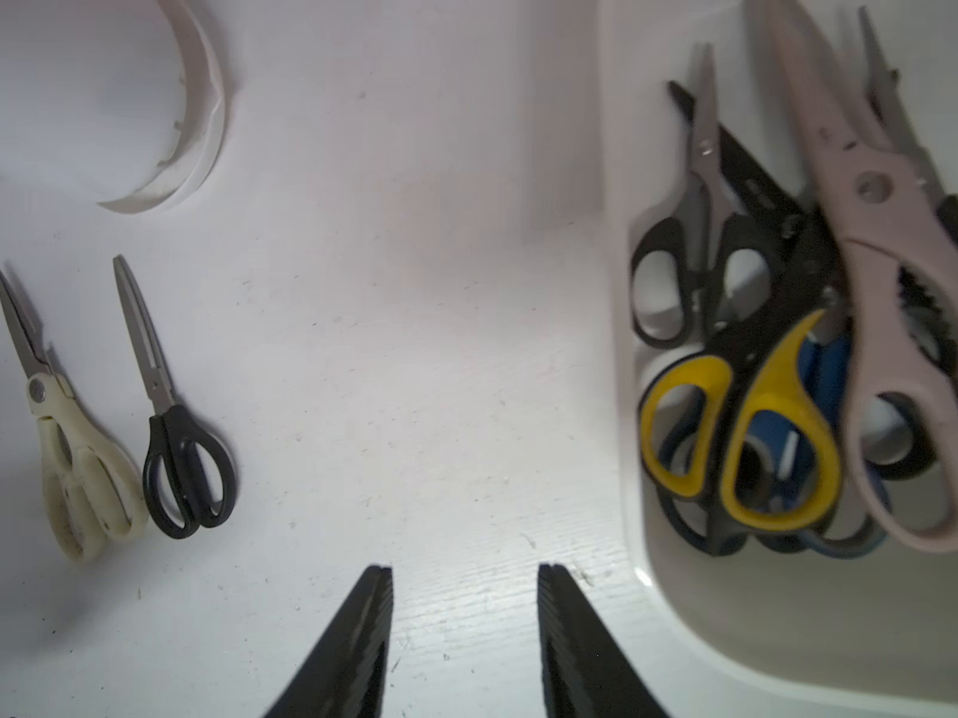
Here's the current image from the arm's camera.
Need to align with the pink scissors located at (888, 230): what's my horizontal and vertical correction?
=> Correction is 145 mm to the right and 63 mm up.
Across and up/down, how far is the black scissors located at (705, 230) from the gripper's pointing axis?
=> Aligning the claw with the black scissors located at (705, 230) in the tool frame takes 102 mm to the right and 57 mm up.
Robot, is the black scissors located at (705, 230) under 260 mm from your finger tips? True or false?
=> true
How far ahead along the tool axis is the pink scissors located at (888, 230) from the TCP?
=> Approximately 78 mm.
